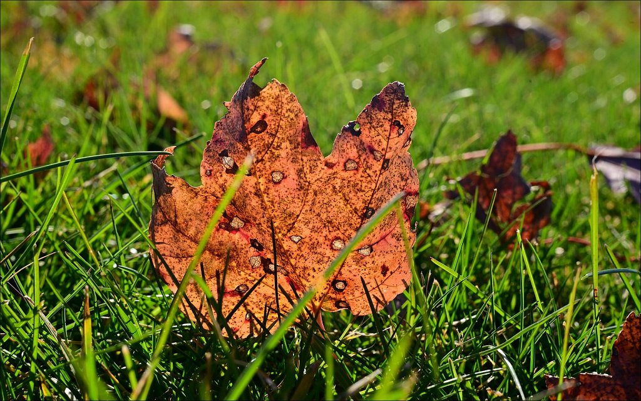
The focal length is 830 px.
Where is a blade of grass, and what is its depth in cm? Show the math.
Pixel: (595, 254)
Edges: (593, 167), (599, 369)
Size in pixels = √((599 - 593)² + (369 - 167)²) = 202 px
Real size ≈ 5.6 cm
Distance = focal length · real size / size in pixels = 830 · 5.6 / 202 = 23.0 cm
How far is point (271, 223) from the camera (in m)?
0.24
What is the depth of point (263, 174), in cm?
23.4
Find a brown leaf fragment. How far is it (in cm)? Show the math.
Pixel: (290, 210)
Edges: (157, 269), (409, 156)
Size in pixels = √((409 - 157)² + (269 - 156)²) = 276 px
Real size ≈ 7.8 cm
Distance = focal length · real size / size in pixels = 830 · 7.8 / 276 = 23.5 cm
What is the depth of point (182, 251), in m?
0.23
